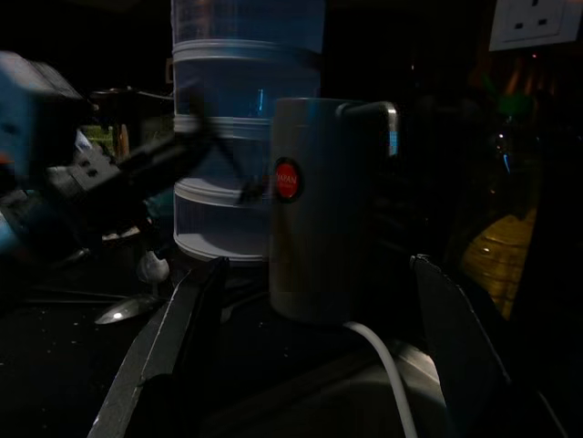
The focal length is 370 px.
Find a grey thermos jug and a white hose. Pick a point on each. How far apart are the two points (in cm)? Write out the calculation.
Grey thermos jug: at (331, 143), depth ≈ 35.5 cm
White hose: at (357, 328), depth ≈ 40.1 cm
Offset across the image ≈ 19.4 cm
Depth offset = 40.1 - 35.5 = 4.6 cm
Total distance = √(offset across the image² + depth offset²) = √(19.4² + 4.6²) = 19.9 cm
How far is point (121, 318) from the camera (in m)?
0.384
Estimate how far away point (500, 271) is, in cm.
36.6
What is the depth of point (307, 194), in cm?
37.1
